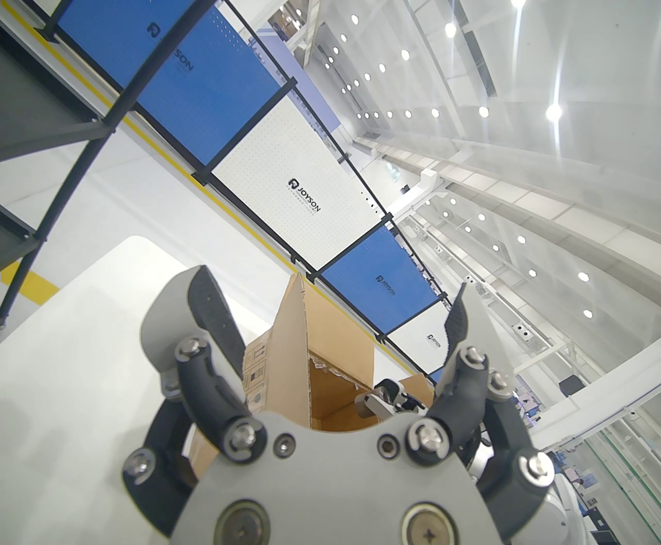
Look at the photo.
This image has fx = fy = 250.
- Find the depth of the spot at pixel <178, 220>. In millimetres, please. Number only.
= 1652
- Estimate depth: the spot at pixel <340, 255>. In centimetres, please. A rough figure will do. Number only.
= 277
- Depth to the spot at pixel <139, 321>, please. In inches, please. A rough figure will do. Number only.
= 15
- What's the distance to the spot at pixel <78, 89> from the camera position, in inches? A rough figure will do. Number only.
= 60
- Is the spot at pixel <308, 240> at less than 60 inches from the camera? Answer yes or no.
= no
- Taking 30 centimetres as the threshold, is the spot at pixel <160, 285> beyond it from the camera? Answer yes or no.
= yes
